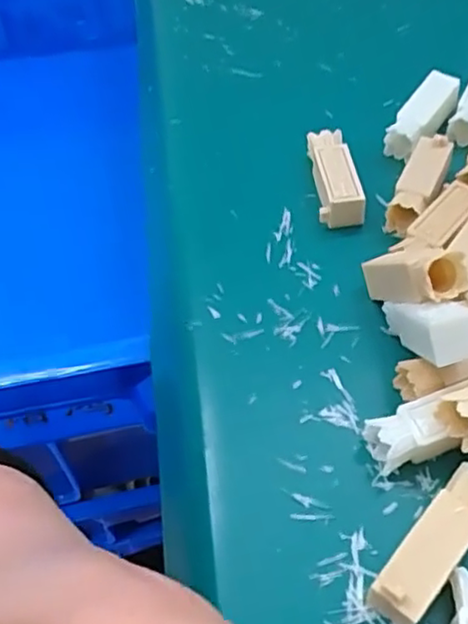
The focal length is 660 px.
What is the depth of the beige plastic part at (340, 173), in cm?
37.0
